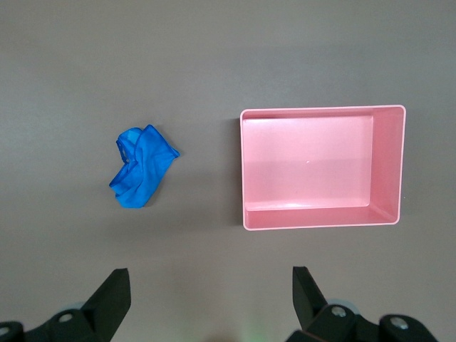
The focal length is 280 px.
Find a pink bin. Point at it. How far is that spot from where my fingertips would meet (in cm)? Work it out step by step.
Where the fingertips would meet: at (211, 272), depth: about 16.4 cm
Pink bin: at (322, 167), depth: about 63.3 cm
Forward = object depth - fingertip depth = 63.3 - 16.4 = 46.9 cm
Right of the fingertips: about 22.4 cm
Down from the fingertips: about -7.1 cm
Straight-line distance = sqrt(forward^2 + right^2 + down^2) = sqrt(46.9^2 + 22.4^2 + (-7.1)^2) = 52.5 cm
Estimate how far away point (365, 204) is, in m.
0.65
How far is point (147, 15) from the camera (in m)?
0.58
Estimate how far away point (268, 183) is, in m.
0.64
